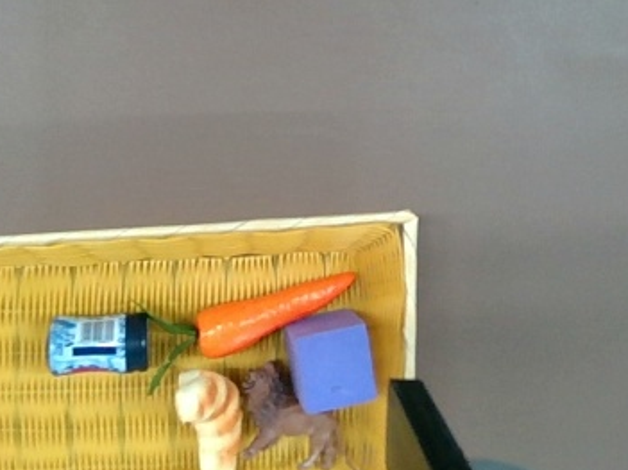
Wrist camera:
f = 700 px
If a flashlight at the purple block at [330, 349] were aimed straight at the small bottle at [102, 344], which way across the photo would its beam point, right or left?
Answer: left
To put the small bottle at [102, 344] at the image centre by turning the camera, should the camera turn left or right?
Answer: left
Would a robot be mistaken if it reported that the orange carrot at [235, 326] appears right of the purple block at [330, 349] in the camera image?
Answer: yes
